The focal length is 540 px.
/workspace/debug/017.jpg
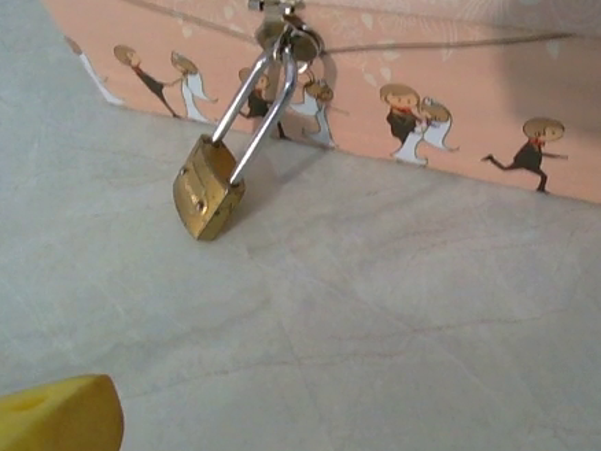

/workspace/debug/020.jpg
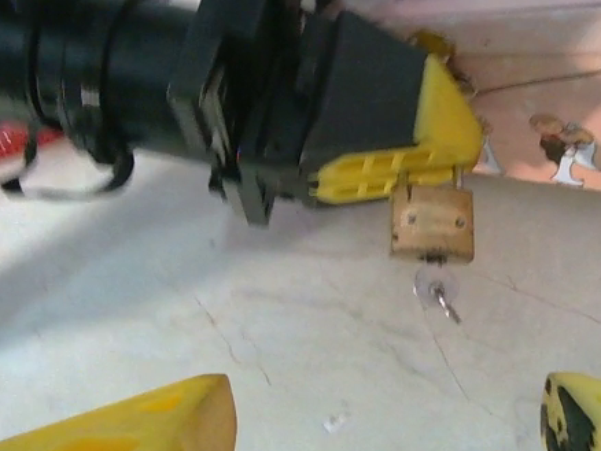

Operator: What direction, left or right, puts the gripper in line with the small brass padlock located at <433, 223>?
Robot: right
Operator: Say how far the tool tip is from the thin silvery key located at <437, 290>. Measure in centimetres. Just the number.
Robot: 14.9
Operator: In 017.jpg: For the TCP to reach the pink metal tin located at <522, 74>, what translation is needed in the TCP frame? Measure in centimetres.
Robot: right by 4.0; up by 3.6; forward by 8.7
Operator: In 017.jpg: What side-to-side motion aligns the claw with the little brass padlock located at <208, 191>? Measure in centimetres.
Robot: left by 6.1
